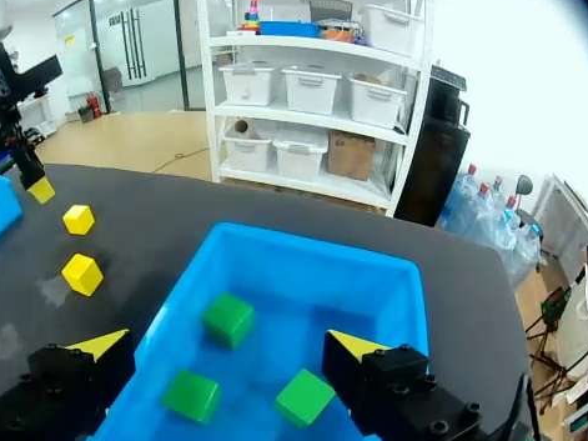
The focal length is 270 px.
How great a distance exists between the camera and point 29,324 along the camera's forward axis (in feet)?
0.514

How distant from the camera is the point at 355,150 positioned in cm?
145.1

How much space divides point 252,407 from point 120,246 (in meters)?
0.239

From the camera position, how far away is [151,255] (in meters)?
0.264

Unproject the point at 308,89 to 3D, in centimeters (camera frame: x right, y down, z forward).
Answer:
(10.0, -64.9, 120.1)

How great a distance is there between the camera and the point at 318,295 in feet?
0.739

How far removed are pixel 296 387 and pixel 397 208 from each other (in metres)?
1.543

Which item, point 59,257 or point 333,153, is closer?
point 59,257

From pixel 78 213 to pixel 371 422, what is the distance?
377 millimetres

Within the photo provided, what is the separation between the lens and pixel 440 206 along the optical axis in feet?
4.806

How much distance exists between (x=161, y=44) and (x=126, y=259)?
341.6 cm

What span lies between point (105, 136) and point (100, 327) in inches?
120.61

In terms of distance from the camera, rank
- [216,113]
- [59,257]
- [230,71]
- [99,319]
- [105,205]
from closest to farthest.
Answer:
[99,319]
[59,257]
[105,205]
[230,71]
[216,113]

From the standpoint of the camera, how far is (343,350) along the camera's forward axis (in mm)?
92

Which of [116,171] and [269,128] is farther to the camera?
[269,128]

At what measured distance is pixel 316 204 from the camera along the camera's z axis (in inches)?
14.62

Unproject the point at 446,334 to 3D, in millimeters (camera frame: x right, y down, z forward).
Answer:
(169, 112, 228)

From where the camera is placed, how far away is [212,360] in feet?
0.593

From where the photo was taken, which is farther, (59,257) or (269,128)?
(269,128)

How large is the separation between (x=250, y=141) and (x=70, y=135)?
9.731ft

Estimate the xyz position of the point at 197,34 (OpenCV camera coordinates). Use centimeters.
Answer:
(-96.4, -221.3, 237.2)

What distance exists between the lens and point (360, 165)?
1.513m

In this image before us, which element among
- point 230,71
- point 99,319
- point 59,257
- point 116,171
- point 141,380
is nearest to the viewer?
point 141,380
